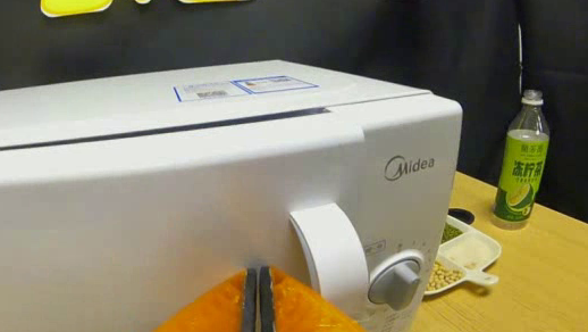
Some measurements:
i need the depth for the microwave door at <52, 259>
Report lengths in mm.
Estimated at 110 mm.
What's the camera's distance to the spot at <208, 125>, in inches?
Roughly 5.7 in.
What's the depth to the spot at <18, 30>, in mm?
I'd estimate 364 mm.
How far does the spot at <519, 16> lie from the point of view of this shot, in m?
0.704 m, roughly.
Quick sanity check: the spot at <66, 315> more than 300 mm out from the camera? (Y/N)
N
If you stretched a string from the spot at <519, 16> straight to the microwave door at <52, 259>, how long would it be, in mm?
Best guess: 991 mm.
